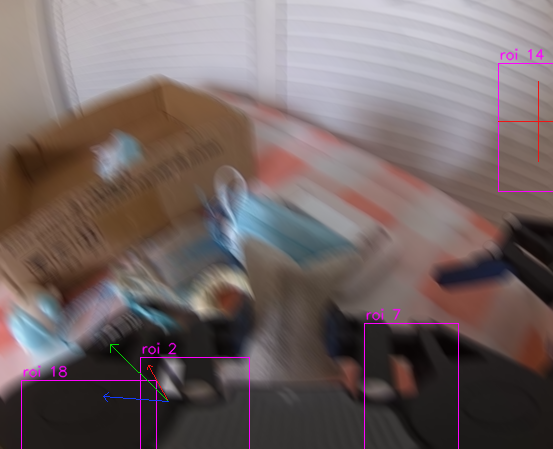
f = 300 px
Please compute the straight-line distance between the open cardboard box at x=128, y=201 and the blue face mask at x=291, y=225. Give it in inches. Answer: around 5.0 inches
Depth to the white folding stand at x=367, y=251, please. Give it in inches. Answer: around 8.4 inches
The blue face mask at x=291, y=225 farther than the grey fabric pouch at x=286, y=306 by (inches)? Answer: around 2.7 inches
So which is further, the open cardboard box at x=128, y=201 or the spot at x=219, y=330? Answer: the open cardboard box at x=128, y=201
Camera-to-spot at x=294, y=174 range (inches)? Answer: around 12.5 inches
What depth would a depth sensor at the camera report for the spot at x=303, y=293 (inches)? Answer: around 5.0 inches
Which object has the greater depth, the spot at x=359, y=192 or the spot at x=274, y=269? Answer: the spot at x=359, y=192
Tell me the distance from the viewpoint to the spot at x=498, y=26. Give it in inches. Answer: around 9.4 inches
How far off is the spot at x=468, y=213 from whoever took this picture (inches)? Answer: around 10.5 inches
